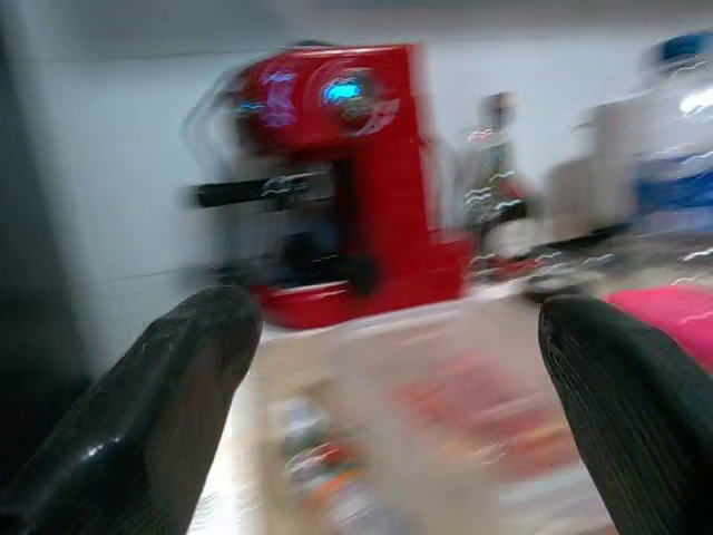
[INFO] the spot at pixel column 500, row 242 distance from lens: 65.7 cm
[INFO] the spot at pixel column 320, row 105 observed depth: 46.5 cm
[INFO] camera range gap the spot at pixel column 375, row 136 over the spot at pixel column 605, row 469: 41.4 cm
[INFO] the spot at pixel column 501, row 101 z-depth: 64.8 cm
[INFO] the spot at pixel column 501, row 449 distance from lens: 24.9 cm
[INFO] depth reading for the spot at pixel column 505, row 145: 65.6 cm
